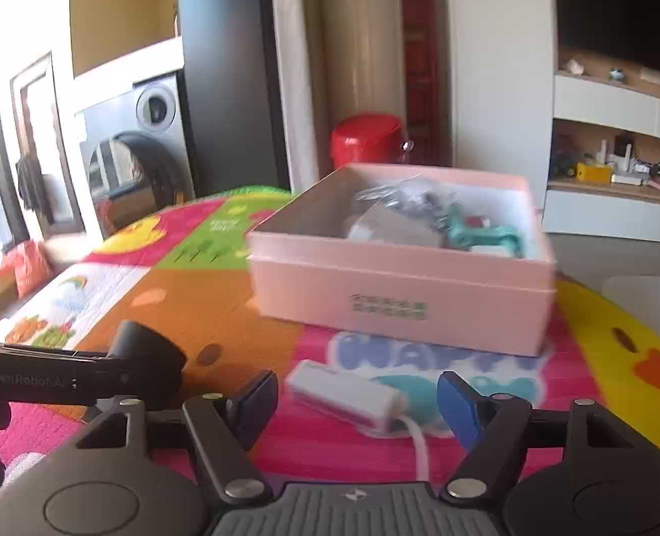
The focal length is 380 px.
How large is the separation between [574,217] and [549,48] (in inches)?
31.96

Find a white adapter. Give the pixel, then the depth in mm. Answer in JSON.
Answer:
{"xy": [346, 395], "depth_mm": 184}

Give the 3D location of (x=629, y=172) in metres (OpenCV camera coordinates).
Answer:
(1.612, -0.556, 1.522)

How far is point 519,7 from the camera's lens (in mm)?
1145

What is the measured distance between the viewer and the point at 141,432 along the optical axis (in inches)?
2.80

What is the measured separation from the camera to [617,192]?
1427mm

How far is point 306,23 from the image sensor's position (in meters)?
1.034

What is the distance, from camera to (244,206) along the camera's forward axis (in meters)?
0.520

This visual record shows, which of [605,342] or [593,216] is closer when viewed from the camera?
[605,342]

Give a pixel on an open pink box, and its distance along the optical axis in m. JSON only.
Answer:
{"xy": [402, 296], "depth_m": 0.229}

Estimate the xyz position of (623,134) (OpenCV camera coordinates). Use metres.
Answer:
(1.570, -0.764, 1.493)

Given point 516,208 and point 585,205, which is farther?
point 585,205

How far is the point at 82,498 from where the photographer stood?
44 mm

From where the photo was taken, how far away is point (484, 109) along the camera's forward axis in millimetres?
1417

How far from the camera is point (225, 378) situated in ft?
0.751

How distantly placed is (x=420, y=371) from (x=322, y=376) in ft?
0.212

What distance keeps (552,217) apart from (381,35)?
112.2 cm

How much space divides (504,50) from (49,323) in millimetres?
1693

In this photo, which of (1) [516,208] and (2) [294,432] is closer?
(2) [294,432]
